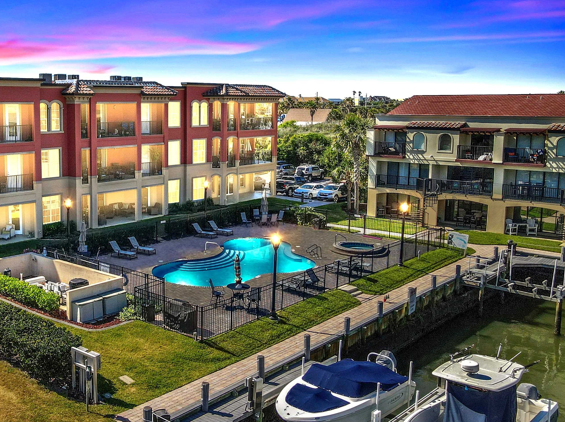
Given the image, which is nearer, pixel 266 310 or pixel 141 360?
pixel 141 360

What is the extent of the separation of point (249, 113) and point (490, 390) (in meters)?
38.5

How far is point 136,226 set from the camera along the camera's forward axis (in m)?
37.2

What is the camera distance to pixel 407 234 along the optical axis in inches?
1623

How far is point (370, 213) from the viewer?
4739cm

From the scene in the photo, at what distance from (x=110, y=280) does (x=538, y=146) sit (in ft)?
93.4

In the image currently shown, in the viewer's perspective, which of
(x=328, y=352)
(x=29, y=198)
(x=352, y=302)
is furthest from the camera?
(x=29, y=198)

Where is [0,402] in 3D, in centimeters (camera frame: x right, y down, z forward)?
(-751, 511, 1805)

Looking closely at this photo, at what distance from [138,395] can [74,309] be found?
6609mm

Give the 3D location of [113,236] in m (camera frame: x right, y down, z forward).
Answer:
(-8.87, 1.33, 35.59)

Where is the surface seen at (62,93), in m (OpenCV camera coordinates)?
(-12.39, -6.66, 38.22)

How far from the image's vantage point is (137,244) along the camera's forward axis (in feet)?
117

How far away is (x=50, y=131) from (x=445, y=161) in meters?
24.7

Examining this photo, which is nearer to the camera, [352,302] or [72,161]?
[352,302]

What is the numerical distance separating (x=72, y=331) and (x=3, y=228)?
1604cm

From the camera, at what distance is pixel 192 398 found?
19100 millimetres

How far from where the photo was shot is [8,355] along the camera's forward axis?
67.4 feet

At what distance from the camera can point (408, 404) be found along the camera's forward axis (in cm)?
2057

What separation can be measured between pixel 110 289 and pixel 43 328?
5840mm

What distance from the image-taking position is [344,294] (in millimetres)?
28946

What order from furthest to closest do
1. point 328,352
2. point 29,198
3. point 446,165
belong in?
point 446,165, point 29,198, point 328,352

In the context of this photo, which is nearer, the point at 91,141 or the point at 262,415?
the point at 262,415

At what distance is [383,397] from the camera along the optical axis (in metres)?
18.5
